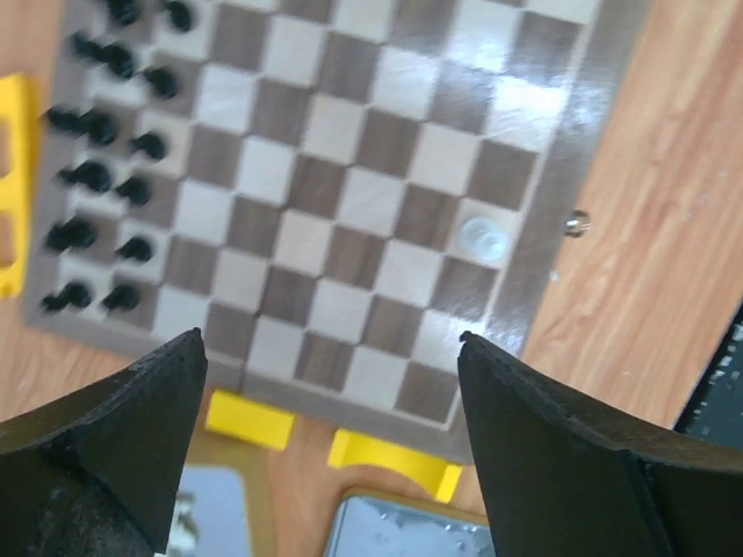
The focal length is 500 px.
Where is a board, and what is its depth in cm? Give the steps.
Pixel: (336, 231)
Opposite edges: (53, 81), (563, 235)
Span in the image = √((563 − 53)² + (235 − 81)²) = 533 px
True span ≈ 28.4 cm
Depth = focal length × true span / span in the image = 500 × 28.4 / 533 = 26.6 cm
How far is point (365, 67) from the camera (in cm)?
25.0
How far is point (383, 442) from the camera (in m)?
0.299
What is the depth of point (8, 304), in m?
0.329
